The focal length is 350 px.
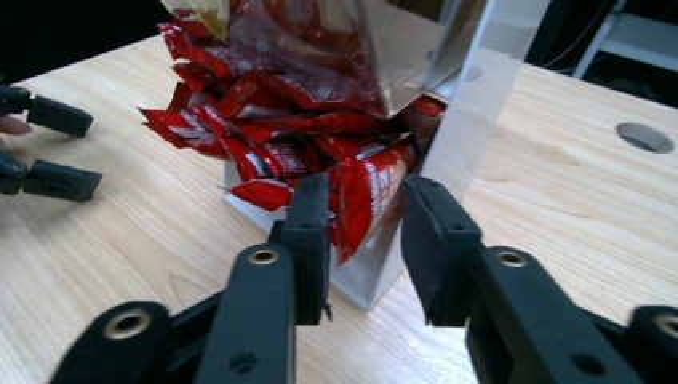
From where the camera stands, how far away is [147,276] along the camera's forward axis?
21.7 centimetres

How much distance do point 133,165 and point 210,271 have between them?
5.16 inches

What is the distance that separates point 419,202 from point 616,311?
20.6 centimetres

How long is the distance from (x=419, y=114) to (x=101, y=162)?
0.893 ft

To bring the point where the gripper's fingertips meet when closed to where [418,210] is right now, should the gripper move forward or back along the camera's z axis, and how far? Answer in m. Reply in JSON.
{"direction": "back", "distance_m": 0.023}

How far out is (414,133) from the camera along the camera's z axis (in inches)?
5.94

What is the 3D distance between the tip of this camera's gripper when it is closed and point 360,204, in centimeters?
0.5

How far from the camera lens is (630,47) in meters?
1.352

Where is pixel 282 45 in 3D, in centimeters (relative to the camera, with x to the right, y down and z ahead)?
(-2.1, -5.4, 12.8)

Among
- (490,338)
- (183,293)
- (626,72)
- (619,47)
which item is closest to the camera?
(490,338)

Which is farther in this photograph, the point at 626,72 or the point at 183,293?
the point at 626,72

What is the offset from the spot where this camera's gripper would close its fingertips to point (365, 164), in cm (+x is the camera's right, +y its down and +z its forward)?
(0.1, -1.6, 1.3)

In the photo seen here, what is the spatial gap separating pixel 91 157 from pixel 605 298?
1.296 ft

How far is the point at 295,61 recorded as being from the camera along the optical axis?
0.424 ft

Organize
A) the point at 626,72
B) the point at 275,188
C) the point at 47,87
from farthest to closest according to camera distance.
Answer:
1. the point at 626,72
2. the point at 47,87
3. the point at 275,188

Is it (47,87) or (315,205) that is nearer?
(315,205)

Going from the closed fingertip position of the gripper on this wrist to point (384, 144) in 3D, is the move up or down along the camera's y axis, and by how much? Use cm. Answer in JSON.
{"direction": "up", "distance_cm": 2.6}

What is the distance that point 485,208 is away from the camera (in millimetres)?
266

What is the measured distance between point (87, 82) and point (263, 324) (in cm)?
43.4

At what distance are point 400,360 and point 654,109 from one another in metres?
0.411

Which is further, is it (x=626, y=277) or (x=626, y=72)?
(x=626, y=72)

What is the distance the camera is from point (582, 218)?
26.3 cm

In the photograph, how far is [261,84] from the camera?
0.134 meters

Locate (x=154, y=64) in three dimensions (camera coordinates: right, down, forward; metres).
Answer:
(-0.215, -0.148, 0.404)

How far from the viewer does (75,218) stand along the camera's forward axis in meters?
0.245

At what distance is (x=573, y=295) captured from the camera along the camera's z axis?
21.8cm

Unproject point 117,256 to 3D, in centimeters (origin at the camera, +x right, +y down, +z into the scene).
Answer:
(-14.4, 4.3, 22.5)
